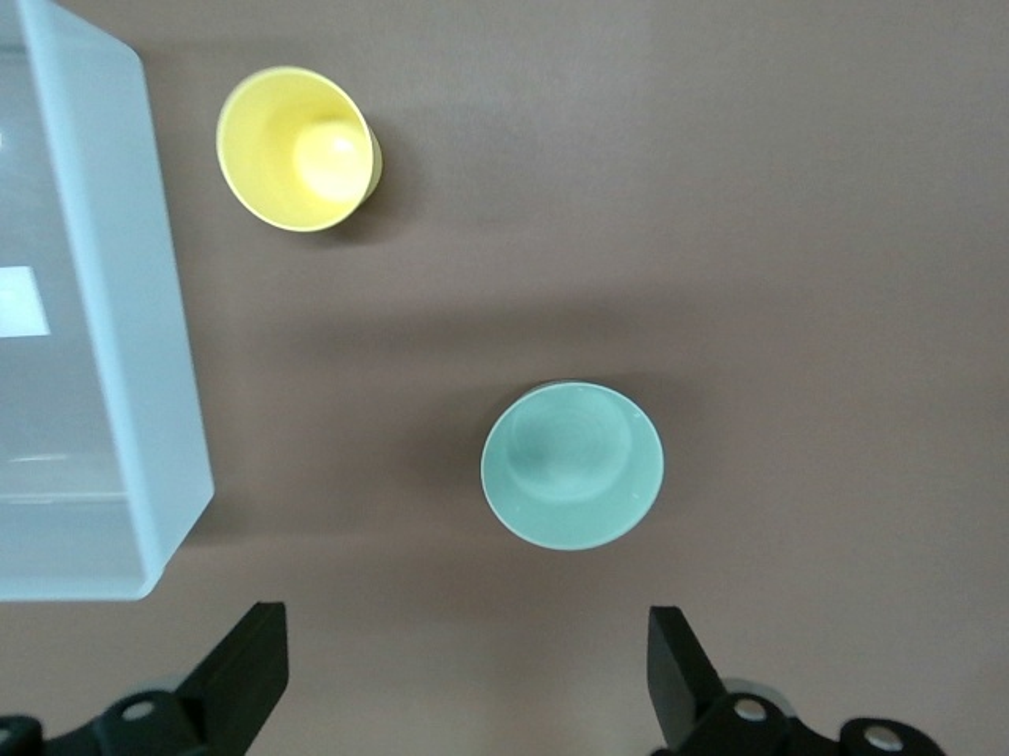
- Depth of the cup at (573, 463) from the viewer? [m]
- 0.458 m
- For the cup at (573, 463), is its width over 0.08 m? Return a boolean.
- true
